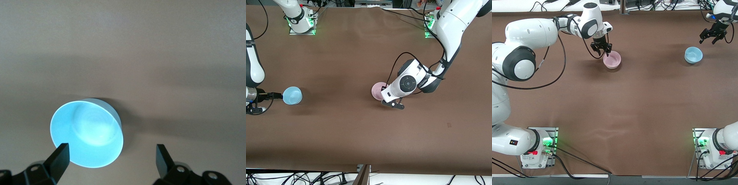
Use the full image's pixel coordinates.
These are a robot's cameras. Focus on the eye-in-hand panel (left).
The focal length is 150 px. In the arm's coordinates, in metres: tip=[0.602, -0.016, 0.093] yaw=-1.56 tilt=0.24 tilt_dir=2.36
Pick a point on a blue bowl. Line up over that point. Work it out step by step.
Blue bowl: pixel (87, 133)
Where the gripper would land: (126, 112)
Error right in the picture ≈ -0.073 m
Error up in the picture ≈ -0.045 m
Picture right, in the arm's axes = (cos(yaw), sin(yaw)) = (cos(-1.56), sin(-1.56)) = (0.011, -1.000)
Picture up, in the arm's axes = (-sin(yaw), cos(yaw)) = (1.000, 0.011)
Move = error right · picture right + error up · picture up = -0.073 · (0.011, -1.000) + (-0.045) · (1.000, 0.011) = (-0.046, 0.073) m
New position = tip + move = (0.602, -0.016) + (-0.046, 0.073) = (0.556, 0.057) m
Length of the move = √((-0.046)² + 0.073²) = 0.086 m
Already lined up (within 0.02 m)? 0.086 ≥ 0.02, so no
